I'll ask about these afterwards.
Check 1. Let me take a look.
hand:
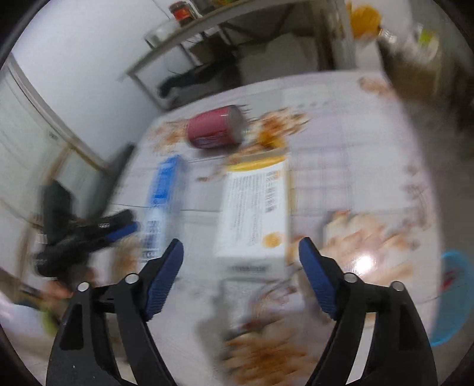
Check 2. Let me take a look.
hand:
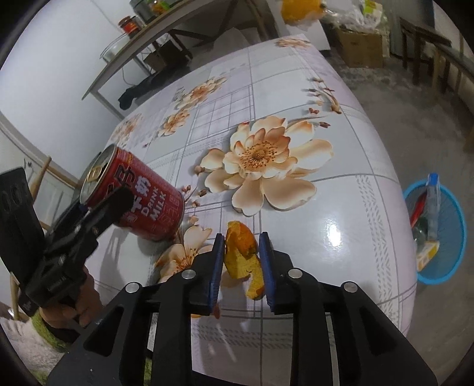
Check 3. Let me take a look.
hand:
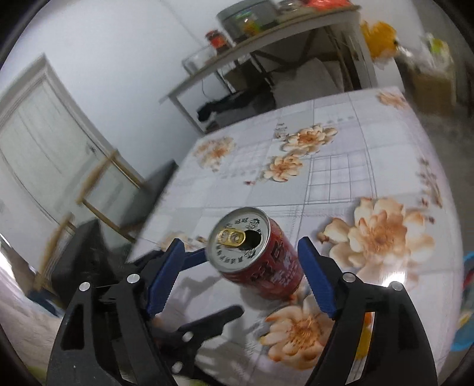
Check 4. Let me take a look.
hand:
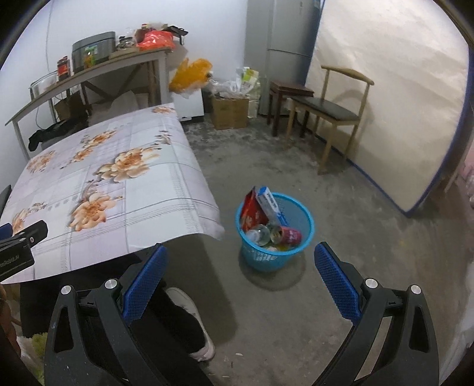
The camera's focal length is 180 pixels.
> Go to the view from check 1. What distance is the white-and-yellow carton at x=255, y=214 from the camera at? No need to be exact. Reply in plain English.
Depth: 20 cm.
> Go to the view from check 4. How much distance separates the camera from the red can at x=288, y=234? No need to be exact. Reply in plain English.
It's 56 cm away.
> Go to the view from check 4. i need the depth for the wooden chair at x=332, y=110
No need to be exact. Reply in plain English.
I'd estimate 90 cm.
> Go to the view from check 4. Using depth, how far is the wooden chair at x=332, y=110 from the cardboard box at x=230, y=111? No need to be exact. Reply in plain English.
approx 80 cm
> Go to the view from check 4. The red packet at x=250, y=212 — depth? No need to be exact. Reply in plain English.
Estimated at 58 cm.
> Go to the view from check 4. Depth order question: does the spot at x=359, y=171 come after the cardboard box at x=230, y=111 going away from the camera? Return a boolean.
False
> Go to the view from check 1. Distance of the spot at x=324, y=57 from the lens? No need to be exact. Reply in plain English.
Close to 88 cm.
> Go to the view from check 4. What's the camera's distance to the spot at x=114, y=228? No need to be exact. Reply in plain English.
19 cm, roughly.
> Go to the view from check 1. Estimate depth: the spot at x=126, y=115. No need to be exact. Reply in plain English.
I'd estimate 119 cm.
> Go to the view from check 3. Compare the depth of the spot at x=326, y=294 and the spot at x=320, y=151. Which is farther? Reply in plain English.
My answer is the spot at x=320, y=151.
